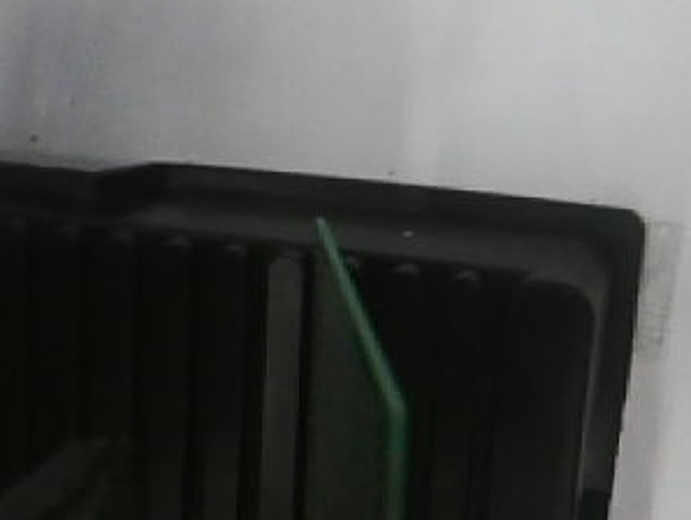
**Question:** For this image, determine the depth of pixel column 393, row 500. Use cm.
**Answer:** The camera sees pixel column 393, row 500 at a depth of 13.9 centimeters.

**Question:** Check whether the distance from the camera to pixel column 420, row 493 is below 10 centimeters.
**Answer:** Nope

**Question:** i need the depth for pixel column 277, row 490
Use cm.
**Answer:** The range from the camera to pixel column 277, row 490 is 19.4 centimeters.

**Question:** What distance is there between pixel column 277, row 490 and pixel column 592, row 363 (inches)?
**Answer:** The estimated distance from pixel column 592, row 363 to pixel column 277, row 490 is 2.3 inches.

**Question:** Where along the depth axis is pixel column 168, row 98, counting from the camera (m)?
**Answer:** In camera coordinates, pixel column 168, row 98 has a depth of 0.224 meters.

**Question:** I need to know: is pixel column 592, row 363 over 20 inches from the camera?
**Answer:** Nope

